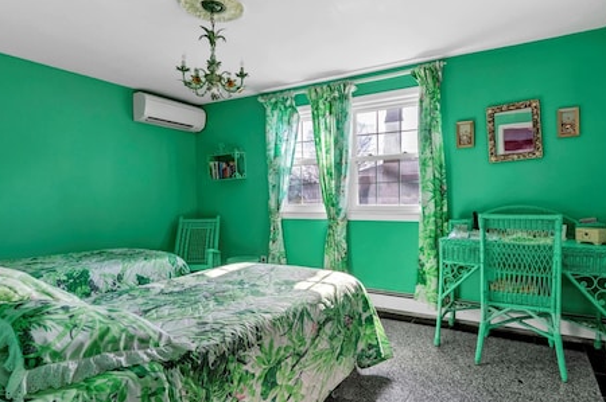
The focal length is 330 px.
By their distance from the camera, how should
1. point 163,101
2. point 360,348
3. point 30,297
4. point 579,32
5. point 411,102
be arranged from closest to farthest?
point 30,297 → point 360,348 → point 579,32 → point 411,102 → point 163,101

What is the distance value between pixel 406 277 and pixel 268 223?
178 centimetres

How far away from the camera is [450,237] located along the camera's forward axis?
8.60 ft

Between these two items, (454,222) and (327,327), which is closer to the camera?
(327,327)

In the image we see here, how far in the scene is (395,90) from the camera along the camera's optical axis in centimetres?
327

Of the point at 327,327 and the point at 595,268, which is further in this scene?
the point at 595,268

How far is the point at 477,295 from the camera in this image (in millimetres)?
2868

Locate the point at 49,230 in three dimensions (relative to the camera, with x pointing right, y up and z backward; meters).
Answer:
(-2.38, -0.27, -3.42)

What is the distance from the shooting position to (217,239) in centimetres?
437

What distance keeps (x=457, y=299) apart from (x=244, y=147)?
301 centimetres

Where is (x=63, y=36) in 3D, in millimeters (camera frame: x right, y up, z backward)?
(-1859, 1301, -2781)

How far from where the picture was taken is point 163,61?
10.6ft

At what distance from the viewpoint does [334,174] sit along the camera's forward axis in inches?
140

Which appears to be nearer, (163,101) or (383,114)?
(383,114)

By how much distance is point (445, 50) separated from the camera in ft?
9.28

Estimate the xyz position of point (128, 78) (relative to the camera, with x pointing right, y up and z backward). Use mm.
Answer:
(-1843, 1325, -3739)

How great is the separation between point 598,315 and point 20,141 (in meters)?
5.00

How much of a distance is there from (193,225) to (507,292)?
359 centimetres

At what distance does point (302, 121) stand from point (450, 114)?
5.64 ft

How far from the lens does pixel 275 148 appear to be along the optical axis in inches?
157

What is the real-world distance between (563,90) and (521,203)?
38.2 inches

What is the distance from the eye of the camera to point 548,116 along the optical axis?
256 cm

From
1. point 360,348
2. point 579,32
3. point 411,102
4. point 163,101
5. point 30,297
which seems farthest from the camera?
point 163,101
